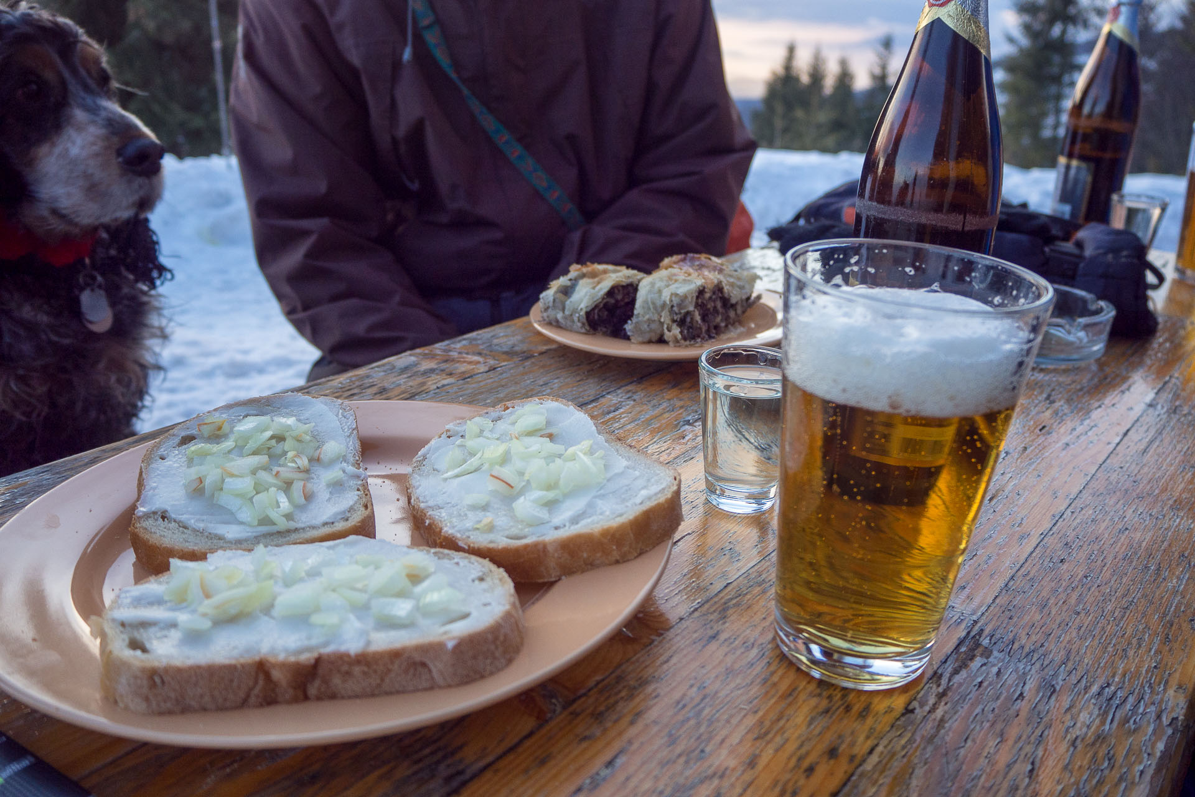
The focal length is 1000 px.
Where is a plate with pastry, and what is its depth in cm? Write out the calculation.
Location: (658, 309)
Opposite edges: (532, 309), (780, 307)
Apparent size = √((780 − 532)² + (309 − 307)²) = 248 px
Real size ≈ 17.6 cm
Distance = focal length × real size / apparent size = 1000 × 17.6 / 248 = 71.0 cm
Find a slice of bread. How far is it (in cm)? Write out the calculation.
Location: (306, 626)
Opposite edges: (102, 644), (518, 608)
Apparent size = √((518 − 102)² + (644 − 608)²) = 418 px
Real size ≈ 14.6 cm
Distance = focal length × real size / apparent size = 1000 × 14.6 / 418 = 34.9 cm
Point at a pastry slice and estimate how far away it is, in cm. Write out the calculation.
Location: (689, 300)
Opposite edges: (627, 322), (758, 278)
Apparent size = √((758 − 627)² + (322 − 278)²) = 138 px
Real size ≈ 9.6 cm
Distance = focal length × real size / apparent size = 1000 × 9.6 / 138 = 69.6 cm
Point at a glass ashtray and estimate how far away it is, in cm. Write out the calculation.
Location: (1075, 329)
Opposite edges: (1049, 367), (1095, 296)
Apparent size = √((1095 − 1049)² + (367 − 296)²) = 85 px
Real size ≈ 5.8 cm
Distance = focal length × real size / apparent size = 1000 × 5.8 / 85 = 68.2 cm
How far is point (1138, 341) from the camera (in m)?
0.761
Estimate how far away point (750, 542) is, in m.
0.461
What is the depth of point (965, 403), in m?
0.330
